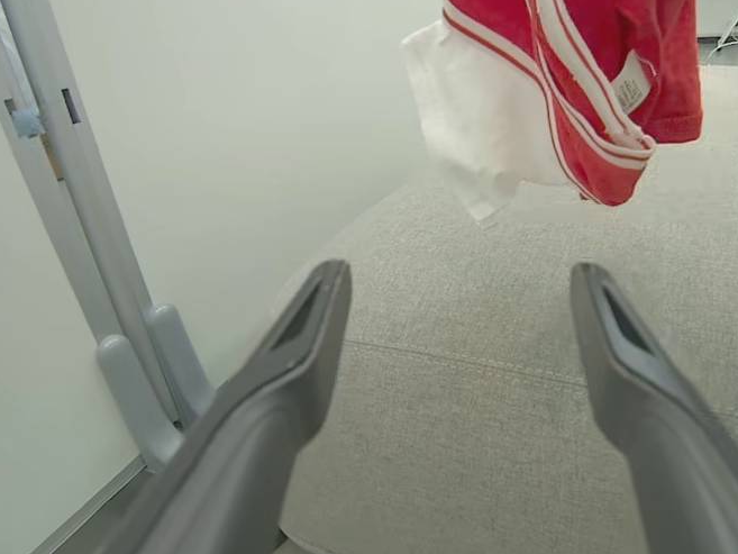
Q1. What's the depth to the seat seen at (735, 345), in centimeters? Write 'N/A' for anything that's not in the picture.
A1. The seat seen at (735, 345) appears at a camera distance of 29.3cm.

